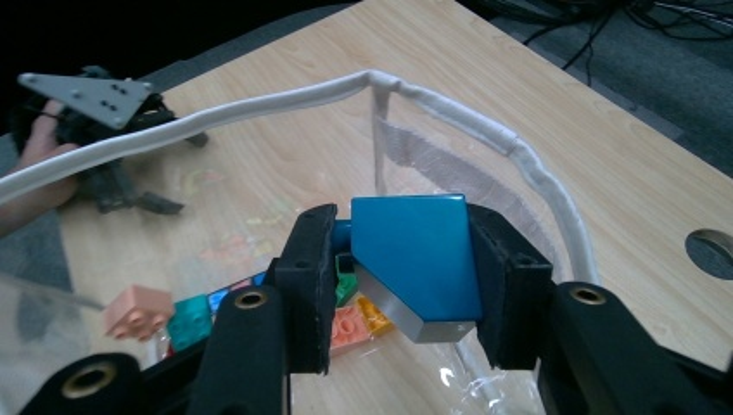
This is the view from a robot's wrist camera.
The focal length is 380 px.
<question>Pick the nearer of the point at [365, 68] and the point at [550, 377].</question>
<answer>The point at [550, 377]</answer>
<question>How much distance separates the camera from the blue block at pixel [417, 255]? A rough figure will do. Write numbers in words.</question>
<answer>Ninety-three millimetres</answer>
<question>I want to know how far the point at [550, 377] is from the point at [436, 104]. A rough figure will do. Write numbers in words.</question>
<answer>One hundred thirty-three millimetres</answer>
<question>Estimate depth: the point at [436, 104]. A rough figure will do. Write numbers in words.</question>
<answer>One hundred seventy-six millimetres</answer>
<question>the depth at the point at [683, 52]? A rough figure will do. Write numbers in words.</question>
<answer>One thousand three hundred eighty-six millimetres</answer>
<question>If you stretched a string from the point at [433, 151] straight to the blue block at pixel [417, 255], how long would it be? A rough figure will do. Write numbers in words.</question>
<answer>One hundred twenty-two millimetres</answer>
